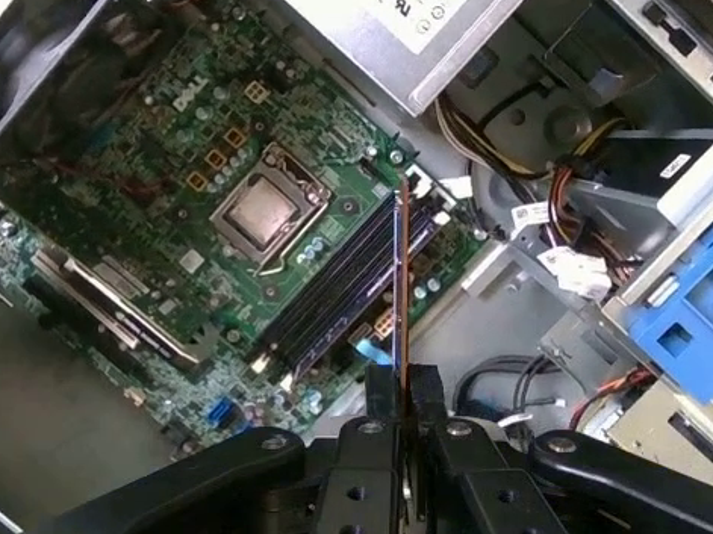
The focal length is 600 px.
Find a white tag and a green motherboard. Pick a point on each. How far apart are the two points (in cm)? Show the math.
White tag: at (532, 214), depth ≈ 35.3 cm
Green motherboard: at (229, 174), depth ≈ 37.2 cm
Difference in the image plane ≈ 18.4 cm
Depth difference = 37.2 − 35.3 = 1.9 cm
Straight-line distance = √(difference in the image plane² + depth difference²) = √(18.4² + 1.9²) = 18.5 cm
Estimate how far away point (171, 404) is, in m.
0.398
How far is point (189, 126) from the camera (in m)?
0.377
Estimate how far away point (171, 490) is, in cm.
9.1
